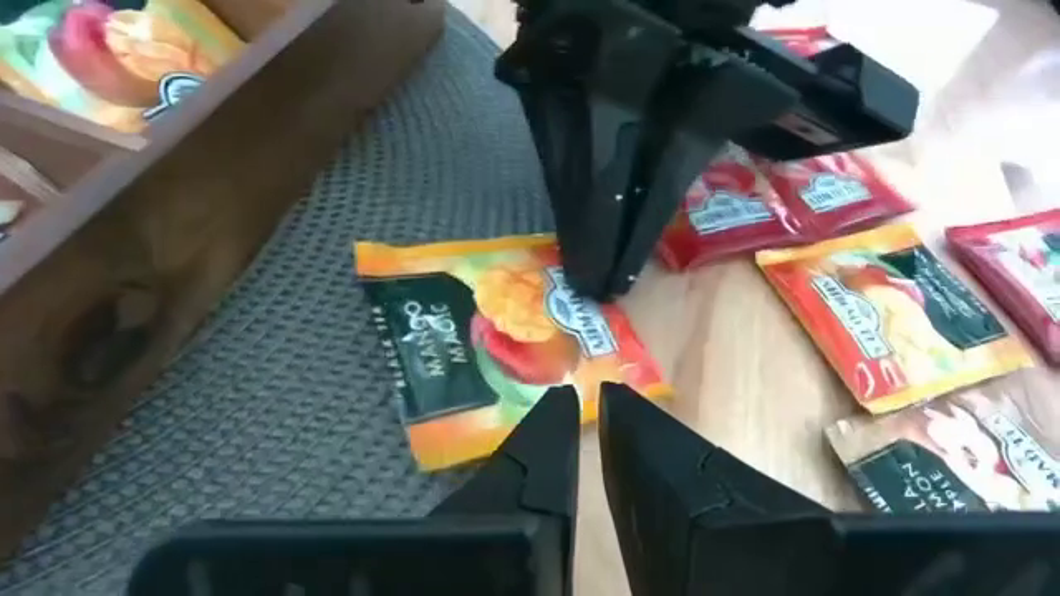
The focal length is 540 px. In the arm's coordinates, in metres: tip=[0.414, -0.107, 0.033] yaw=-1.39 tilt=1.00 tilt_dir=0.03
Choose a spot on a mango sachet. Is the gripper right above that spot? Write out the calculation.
Mango sachet: at (499, 346)
Going straight down, the gripper lands at: (546, 452)
Offset right in the picture ≈ -0.014 m
Offset up in the picture ≈ 0.025 m
Picture right, in the arm's axes = (cos(yaw), sin(yaw)) = (cos(-1.39), sin(-1.39)) = (0.180, -0.984)
Picture up, in the arm's axes = (-sin(yaw), cos(yaw)) = (0.984, 0.180)
Move = offset right × picture right + offset up × picture up = -0.014 × (0.180, -0.984) + 0.025 × (0.984, 0.180) = (0.022, 0.018) m
New position = tip + move = (0.414, -0.107) + (0.022, 0.018) = (0.436, -0.089) m
Distance to move = √(0.022² + 0.018²) = 0.028 m
Lined up (within 0.02 m)? 0.028 ≥ 0.02, so no
